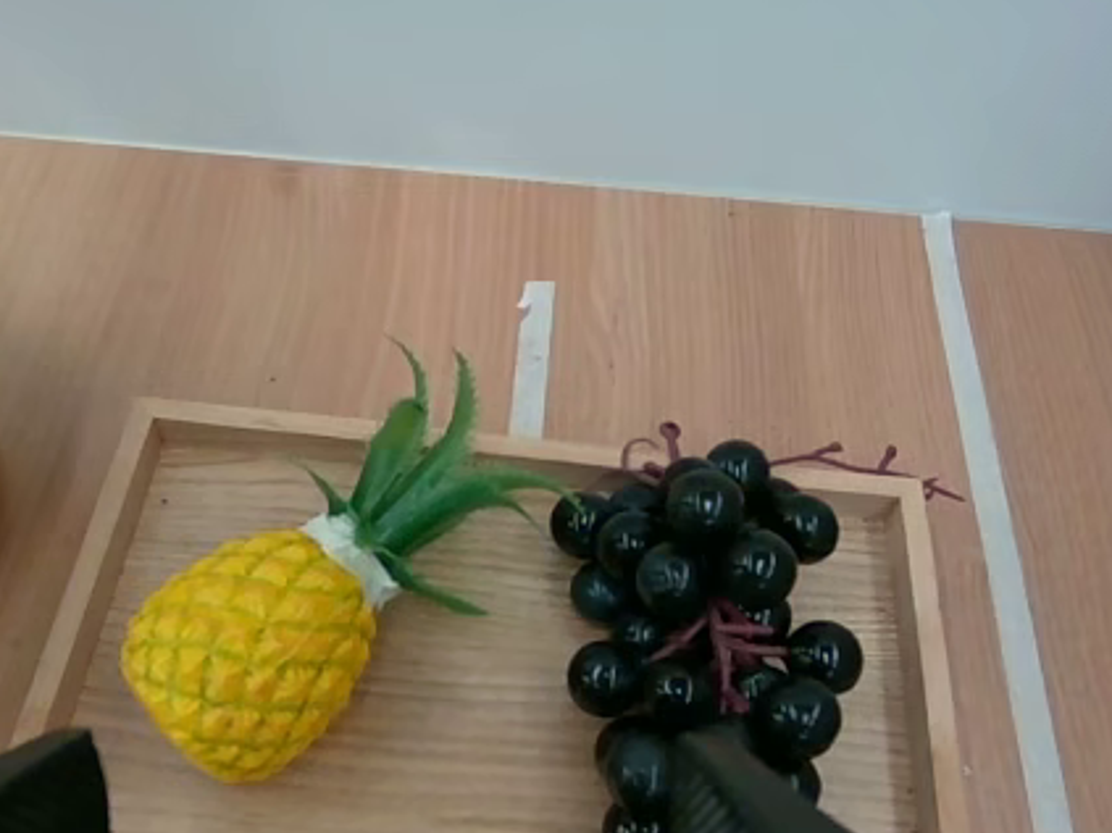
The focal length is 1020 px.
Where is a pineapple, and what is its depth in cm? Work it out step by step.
Position in the image: (248, 647)
Endpoints: (176, 743), (469, 450)
Apparent size = √((469 − 176)² + (743 − 450)²) = 414 px
Physical size ≈ 11.0 cm
Depth = focal length × physical size ÷ apparent size = 1020 × 11.0 ÷ 414 = 27.1 cm
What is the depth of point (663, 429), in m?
0.338
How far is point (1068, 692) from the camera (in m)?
0.323
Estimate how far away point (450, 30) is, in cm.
38.0
